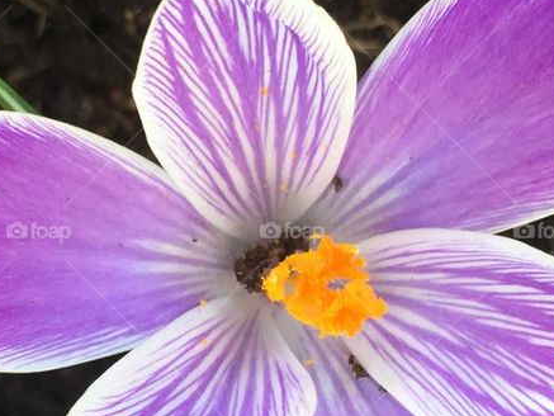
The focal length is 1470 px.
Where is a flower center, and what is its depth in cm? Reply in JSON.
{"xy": [325, 288], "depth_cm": 13.6}
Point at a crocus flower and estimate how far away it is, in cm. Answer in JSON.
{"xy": [321, 299], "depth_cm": 13.5}
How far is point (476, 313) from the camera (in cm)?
14.0
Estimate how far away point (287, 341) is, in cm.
15.0
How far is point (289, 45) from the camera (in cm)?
12.9
